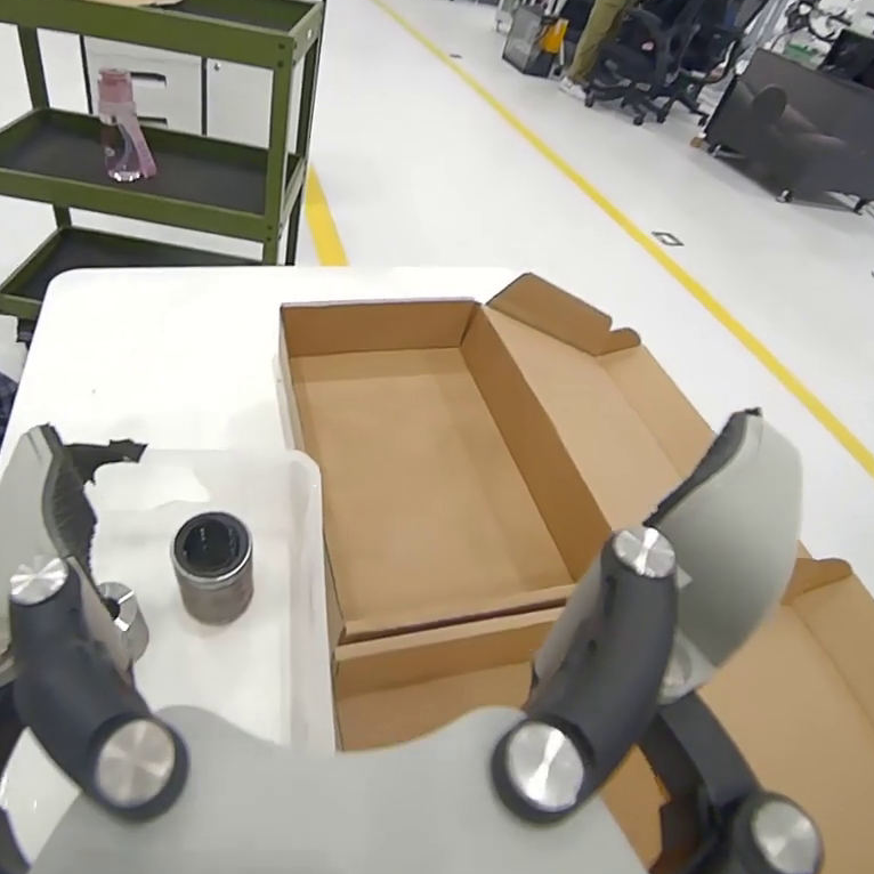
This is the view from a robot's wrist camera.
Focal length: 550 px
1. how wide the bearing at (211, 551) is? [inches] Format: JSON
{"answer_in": 1.9}
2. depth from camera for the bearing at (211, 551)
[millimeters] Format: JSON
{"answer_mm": 364}
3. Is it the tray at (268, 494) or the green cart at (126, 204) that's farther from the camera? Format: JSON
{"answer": "green cart"}
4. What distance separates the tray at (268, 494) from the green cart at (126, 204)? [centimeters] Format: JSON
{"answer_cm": 85.5}
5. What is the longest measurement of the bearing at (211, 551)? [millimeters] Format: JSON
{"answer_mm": 78}
